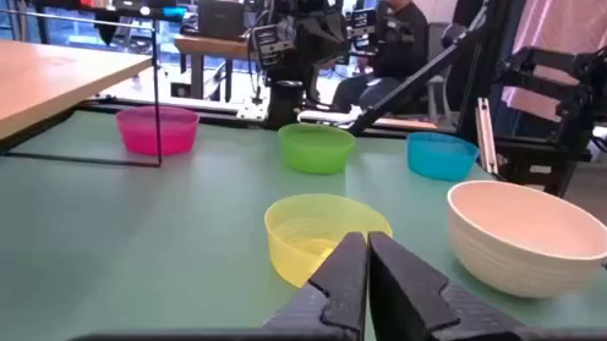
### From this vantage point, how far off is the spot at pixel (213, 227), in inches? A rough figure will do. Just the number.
17

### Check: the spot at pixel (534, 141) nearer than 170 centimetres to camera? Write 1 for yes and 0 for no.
1

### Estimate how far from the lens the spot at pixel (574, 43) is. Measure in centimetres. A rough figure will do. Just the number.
275

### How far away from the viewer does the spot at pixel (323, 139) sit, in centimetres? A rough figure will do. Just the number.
67

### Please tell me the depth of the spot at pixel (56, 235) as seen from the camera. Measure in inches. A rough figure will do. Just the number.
16

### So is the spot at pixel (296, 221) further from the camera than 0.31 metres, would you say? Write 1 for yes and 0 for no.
1

